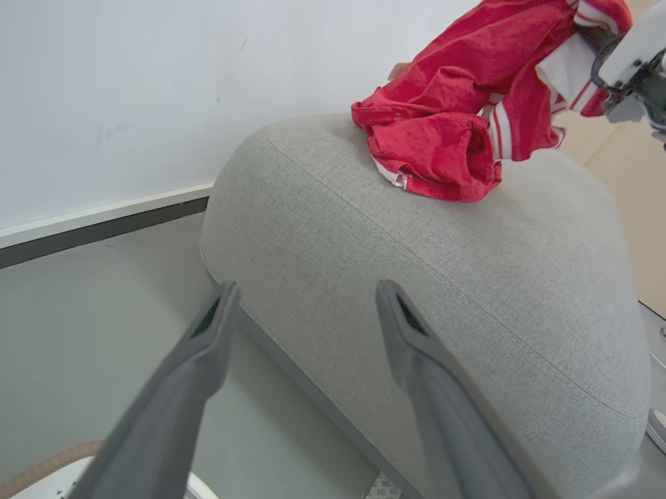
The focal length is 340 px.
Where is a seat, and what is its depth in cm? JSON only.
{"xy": [445, 297], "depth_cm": 32.2}
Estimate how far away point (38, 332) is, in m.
0.47
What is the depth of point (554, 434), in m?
0.29
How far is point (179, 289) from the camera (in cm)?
61.1
